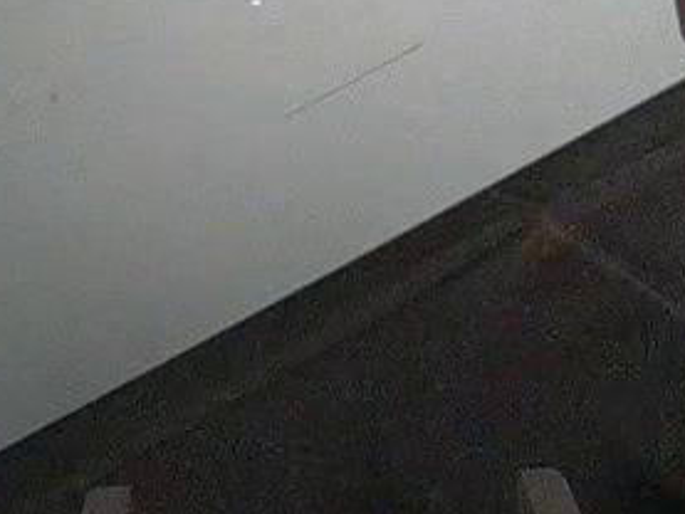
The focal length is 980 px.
**Is the spot at pixel <597, 426> less than 200mm away from where the picture was taken? Answer yes or no.**
No

**Is the spot at pixel <401, 144> less than 1000mm away from where the picture was taken? Answer yes or no.**
Yes

**Is the spot at pixel <122, 366> less than 380mm away from where the picture was taken? Answer yes or no.**
No

**Is the spot at pixel <65, 11> less than 300mm away from where the picture was taken? Answer yes or no.**
No

**Is the spot at pixel <409, 297> less than 200mm away from where the picture was taken? Answer yes or no.**
No

**Is the spot at pixel <433, 25> less than 1300mm away from where the picture was taken? Answer yes or no.**
Yes

